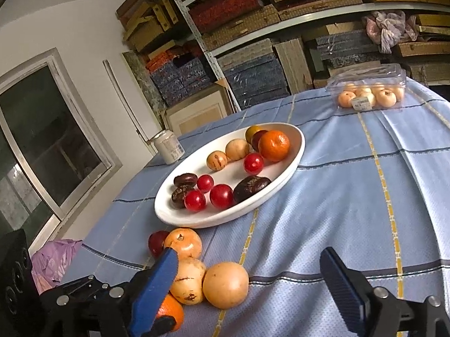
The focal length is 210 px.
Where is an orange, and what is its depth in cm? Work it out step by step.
Pixel: (273, 146)
Edges: (260, 138), (288, 152)
Size in pixels = sqrt((288 - 260)**2 + (152 - 138)**2) = 31 px
Physical size ~ 4.5 cm
Depth = focal length * physical size / size in pixels = 210 * 4.5 / 31 = 30.5 cm
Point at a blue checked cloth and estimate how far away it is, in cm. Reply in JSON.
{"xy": [414, 196], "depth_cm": 16.3}
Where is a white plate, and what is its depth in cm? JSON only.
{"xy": [197, 161], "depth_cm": 40.9}
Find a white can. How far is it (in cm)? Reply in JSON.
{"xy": [167, 144], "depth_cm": 51.7}
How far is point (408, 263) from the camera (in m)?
0.124
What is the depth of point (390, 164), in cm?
21.2
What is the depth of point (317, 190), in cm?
23.7
